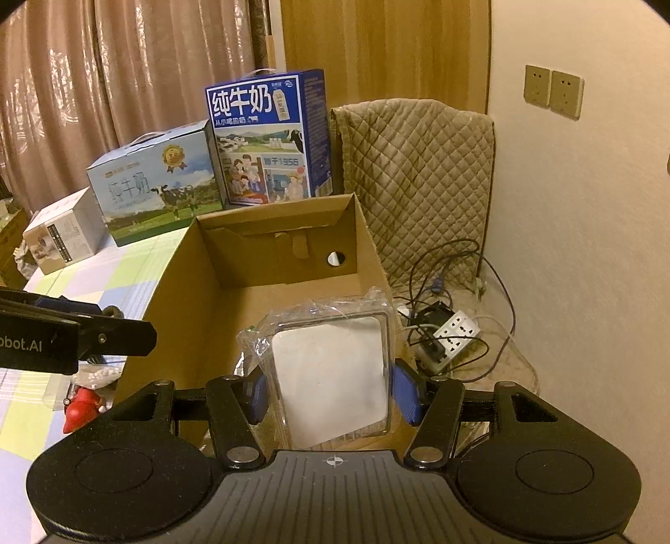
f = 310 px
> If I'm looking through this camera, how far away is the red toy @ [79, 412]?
roughly 0.259 m
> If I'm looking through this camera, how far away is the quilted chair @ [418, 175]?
roughly 0.685 m
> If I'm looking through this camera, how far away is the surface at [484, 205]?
roughly 0.757 m
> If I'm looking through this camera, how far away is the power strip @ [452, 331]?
roughly 0.678 m
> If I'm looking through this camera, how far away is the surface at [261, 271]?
roughly 0.437 m
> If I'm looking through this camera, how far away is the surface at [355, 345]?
roughly 0.127 m
